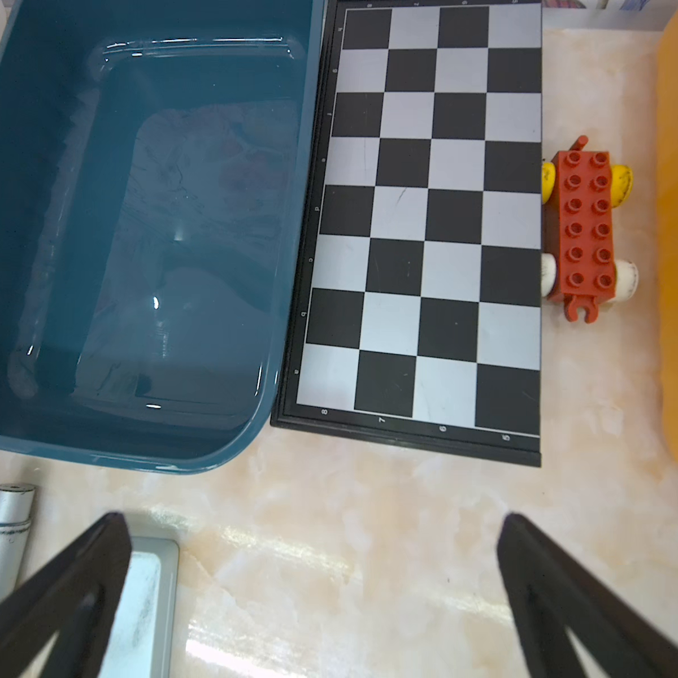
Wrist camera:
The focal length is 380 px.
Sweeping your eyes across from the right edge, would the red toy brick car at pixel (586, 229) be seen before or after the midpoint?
before

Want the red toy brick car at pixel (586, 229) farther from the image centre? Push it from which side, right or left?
left

